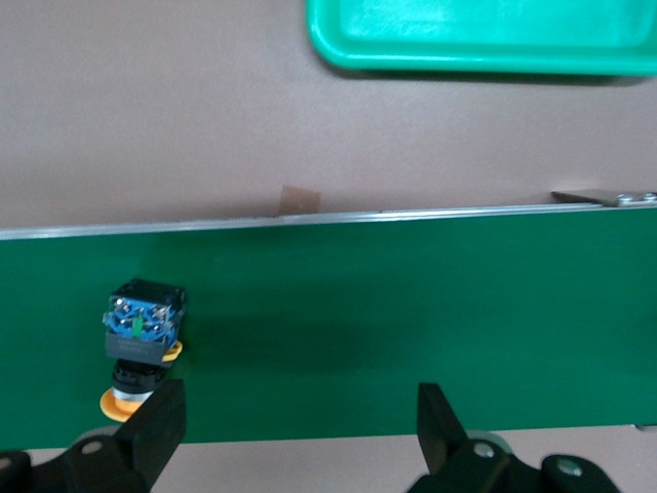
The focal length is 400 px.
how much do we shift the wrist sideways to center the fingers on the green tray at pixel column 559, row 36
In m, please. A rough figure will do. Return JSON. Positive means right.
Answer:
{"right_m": 0.17}
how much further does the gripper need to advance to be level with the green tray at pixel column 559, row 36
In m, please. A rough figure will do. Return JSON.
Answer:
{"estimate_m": 0.13}
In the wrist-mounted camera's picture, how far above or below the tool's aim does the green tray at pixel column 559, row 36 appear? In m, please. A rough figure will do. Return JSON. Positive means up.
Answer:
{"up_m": 0.19}
